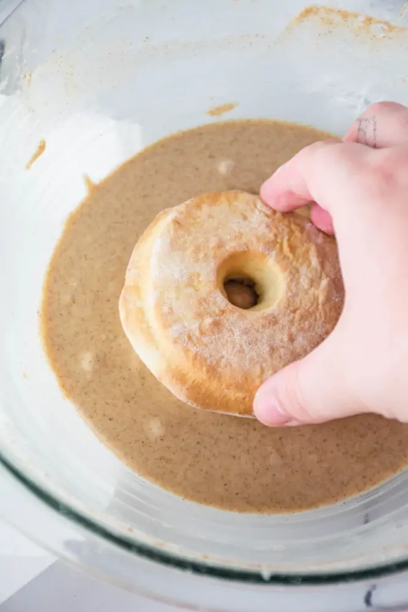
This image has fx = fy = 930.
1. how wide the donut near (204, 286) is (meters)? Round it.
0.08 m
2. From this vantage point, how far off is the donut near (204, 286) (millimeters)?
344 mm
